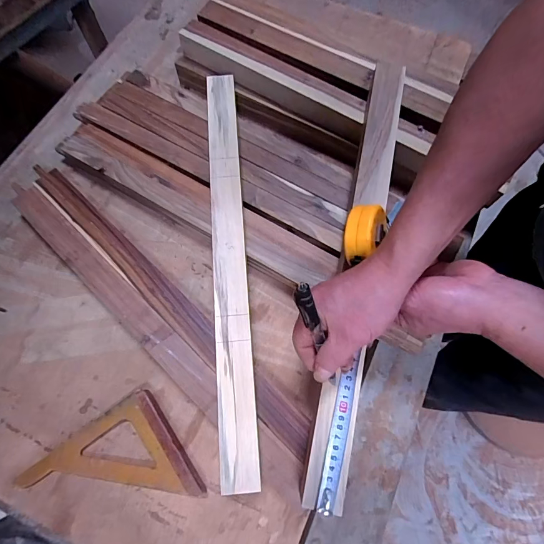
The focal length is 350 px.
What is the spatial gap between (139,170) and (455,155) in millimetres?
424

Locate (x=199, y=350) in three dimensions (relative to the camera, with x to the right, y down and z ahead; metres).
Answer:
(-0.090, 0.099, 0.436)

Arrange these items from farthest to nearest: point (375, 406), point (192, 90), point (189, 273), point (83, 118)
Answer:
point (192, 90), point (83, 118), point (189, 273), point (375, 406)

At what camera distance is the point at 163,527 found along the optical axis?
1.291 ft

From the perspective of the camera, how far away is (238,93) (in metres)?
0.57

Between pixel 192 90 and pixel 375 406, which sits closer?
pixel 375 406

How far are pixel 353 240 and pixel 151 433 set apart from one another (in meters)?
0.32

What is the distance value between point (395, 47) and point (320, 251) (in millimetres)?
483

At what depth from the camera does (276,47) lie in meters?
0.55

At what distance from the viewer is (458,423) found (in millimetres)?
1098

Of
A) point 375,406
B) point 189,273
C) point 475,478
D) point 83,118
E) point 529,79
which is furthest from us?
point 475,478

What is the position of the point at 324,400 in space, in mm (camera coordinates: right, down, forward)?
(56, 137, 373)

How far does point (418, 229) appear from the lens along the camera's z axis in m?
0.28

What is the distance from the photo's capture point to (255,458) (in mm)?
359

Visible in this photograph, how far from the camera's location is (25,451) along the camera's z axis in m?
0.42

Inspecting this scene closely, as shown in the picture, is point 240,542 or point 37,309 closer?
point 240,542

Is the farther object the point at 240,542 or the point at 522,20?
the point at 240,542

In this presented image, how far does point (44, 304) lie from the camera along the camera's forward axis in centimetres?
48.6

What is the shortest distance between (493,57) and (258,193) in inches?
12.43

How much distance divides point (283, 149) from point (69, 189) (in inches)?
12.77

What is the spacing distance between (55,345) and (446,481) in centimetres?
113.8

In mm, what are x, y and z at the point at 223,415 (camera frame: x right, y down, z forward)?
(-52, 154, 373)

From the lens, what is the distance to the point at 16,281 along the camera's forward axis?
497 mm
